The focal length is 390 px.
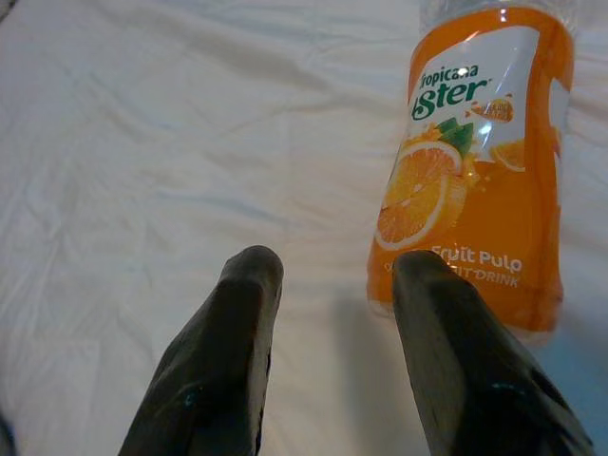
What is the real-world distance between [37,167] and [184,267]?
26.4 centimetres

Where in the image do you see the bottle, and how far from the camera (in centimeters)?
[474,170], 11.3 centimeters

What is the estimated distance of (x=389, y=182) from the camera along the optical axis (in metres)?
0.141

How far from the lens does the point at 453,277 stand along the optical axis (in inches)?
3.22

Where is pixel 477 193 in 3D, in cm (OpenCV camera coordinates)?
(4.9, -1.0, 11.1)

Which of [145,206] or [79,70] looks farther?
[79,70]

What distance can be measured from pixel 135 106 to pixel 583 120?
30.3cm

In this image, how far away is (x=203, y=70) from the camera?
28.0cm

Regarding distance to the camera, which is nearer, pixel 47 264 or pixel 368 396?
pixel 368 396

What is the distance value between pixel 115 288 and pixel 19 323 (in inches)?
4.67

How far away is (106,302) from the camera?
251 mm

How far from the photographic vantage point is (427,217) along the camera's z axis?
4.59 inches

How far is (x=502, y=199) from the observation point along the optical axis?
0.360 feet

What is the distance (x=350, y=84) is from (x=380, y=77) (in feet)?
0.055

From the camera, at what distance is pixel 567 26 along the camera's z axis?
154 millimetres

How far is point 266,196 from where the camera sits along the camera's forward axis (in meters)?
0.208

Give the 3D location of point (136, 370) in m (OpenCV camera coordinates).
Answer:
(-0.096, 0.080, 0.217)

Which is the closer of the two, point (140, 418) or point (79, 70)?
point (140, 418)
